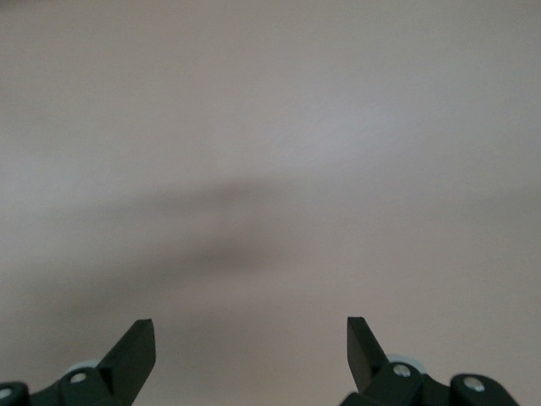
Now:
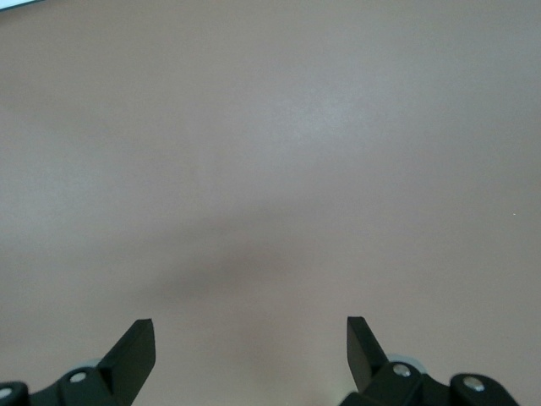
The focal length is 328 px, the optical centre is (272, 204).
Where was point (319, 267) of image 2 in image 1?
hidden
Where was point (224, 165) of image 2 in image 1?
[260, 228]
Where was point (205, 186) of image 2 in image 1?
[233, 252]
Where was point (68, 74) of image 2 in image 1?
[67, 90]
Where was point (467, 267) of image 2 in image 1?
out of view
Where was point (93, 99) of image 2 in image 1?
[97, 126]
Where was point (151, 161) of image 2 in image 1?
[165, 214]
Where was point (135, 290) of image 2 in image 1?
hidden
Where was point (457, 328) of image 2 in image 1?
out of view
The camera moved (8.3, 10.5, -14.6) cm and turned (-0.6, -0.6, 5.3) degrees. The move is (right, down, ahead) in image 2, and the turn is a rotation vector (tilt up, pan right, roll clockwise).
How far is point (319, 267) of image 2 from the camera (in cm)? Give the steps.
In image 1: hidden, so can't triangulate
Estimated depth ~ 64.3 cm
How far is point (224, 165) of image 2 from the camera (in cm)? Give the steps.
In image 1: (260, 228)
Lens distortion: small
Without the rotation = (260, 228) rotated by (0.6, 0.6, -5.3) degrees = (266, 225)
Disparity in y = 225 - 165 = 60 px
Pixels from centre = 225 - 204 = 21 px
Depth = (focal length * move down - pixels from centre * move ahead) / disparity = (328 * 10.5 - 21 * (-14.6)) / 60 = (3444 - (-306.6)) / 60 = 3750.6 / 60 = 62.5 cm
